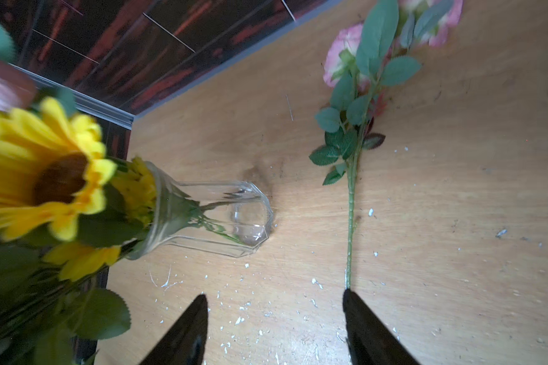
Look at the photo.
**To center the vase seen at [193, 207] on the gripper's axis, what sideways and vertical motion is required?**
Left by 0.09 meters / down by 0.04 meters.

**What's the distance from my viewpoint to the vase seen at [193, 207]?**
0.24 meters.

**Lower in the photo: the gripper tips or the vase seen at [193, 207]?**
The gripper tips.

